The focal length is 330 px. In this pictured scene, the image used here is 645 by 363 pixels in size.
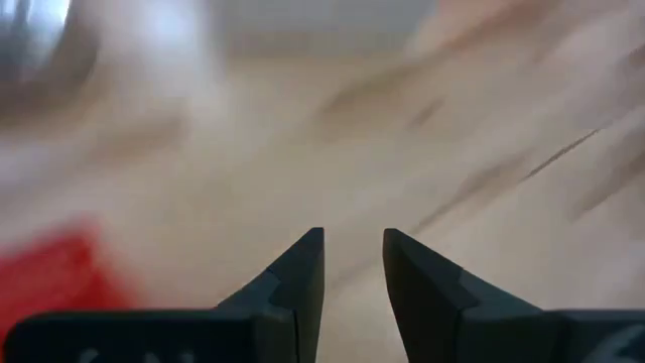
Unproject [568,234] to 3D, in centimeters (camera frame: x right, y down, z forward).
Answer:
(17.8, 3.6, 23.6)

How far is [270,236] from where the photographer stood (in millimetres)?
209

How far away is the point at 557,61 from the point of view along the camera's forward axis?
30.3 centimetres

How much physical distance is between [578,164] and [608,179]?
2.5cm

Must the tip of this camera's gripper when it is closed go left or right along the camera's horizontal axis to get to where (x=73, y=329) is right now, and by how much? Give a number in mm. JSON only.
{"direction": "left", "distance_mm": 38}

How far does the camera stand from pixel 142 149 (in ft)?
0.723

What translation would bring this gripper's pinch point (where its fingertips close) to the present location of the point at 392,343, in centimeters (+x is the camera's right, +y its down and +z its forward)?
(3.0, 7.6, 8.5)

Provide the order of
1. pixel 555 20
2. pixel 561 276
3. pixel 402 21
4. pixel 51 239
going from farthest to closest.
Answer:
pixel 555 20 > pixel 402 21 > pixel 561 276 > pixel 51 239

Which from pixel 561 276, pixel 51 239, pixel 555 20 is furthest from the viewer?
pixel 555 20

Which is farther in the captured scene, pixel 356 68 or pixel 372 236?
pixel 356 68

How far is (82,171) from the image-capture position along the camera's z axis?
0.688 ft

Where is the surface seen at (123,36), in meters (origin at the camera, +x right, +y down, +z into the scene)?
(-0.157, -0.115, 0.252)

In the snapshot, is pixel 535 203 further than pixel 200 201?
Yes

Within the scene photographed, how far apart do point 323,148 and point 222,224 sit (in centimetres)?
8.7

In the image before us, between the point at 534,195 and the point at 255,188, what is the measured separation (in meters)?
0.207

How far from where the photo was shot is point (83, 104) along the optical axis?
0.745 ft

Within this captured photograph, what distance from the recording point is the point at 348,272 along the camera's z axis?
207 millimetres

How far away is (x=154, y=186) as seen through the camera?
212mm

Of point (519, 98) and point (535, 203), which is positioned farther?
point (519, 98)

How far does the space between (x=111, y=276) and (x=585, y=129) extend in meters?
0.372

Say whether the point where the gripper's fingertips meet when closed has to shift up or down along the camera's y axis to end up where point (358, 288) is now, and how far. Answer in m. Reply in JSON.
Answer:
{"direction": "down", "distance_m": 0.046}

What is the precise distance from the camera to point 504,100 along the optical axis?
0.277 m

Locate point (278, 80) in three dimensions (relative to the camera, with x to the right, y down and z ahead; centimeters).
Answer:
(-3.6, -8.2, 25.5)

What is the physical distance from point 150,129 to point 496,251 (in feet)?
0.835

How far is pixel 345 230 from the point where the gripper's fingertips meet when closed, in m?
0.108

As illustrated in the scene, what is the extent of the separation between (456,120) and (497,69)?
0.076 metres

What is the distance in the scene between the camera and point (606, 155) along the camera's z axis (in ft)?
0.878
